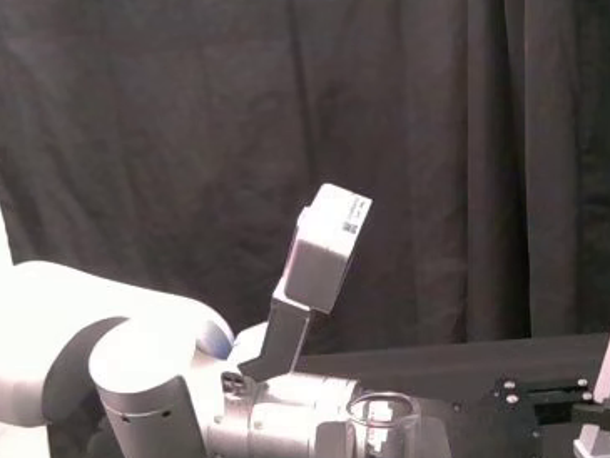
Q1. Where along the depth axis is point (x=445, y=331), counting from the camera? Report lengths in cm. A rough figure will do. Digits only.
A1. 115

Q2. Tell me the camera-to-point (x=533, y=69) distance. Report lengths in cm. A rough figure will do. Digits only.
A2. 81

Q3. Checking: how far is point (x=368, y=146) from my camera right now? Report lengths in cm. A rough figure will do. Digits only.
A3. 116

